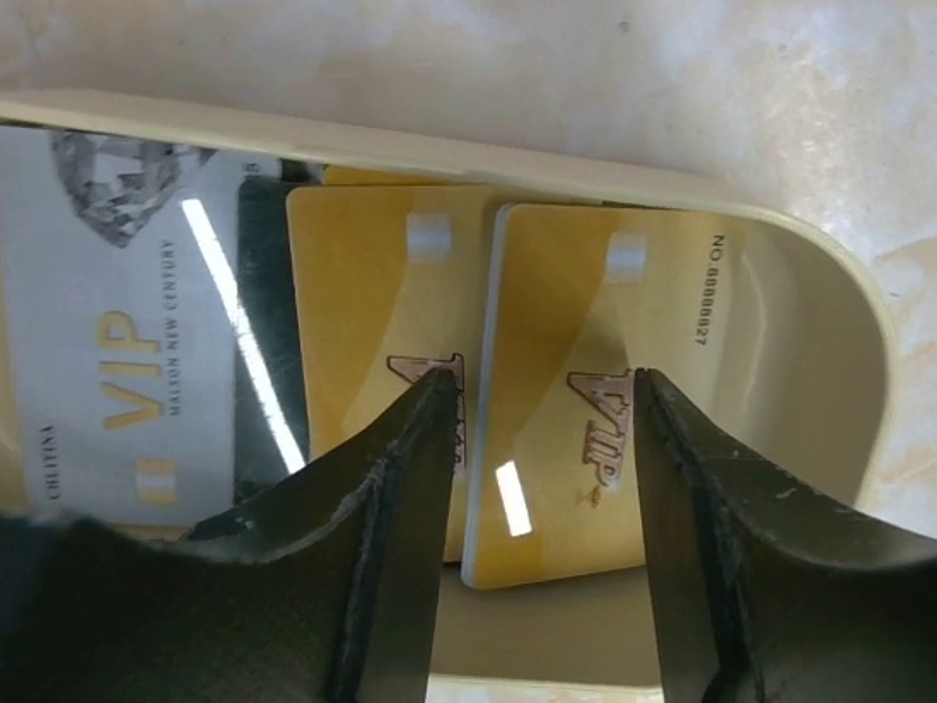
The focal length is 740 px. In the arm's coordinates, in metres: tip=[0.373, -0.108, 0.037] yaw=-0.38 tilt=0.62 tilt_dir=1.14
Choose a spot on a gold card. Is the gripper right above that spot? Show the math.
Gold card: pixel (610, 294)
Where the gripper would land: (544, 389)
Error right in the picture ~ 0.013 m
Error up in the picture ~ 0.019 m
Picture right, in the arm's axes = (cos(yaw), sin(yaw)) = (cos(-0.38), sin(-0.38)) = (0.929, -0.371)
Picture up, in the arm's axes = (-sin(yaw), cos(yaw)) = (0.371, 0.929)
Move = error right * picture right + error up * picture up = 0.013 * (0.929, -0.371) + 0.019 * (0.371, 0.929) = (0.019, 0.013) m
Goal = tip + move = (0.373, -0.108) + (0.019, 0.013) = (0.392, -0.095) m
Length of the move = sqrt(0.019**2 + 0.013**2) = 0.023 m
Lined up (within 0.02 m)? 0.023 >= 0.02, so no
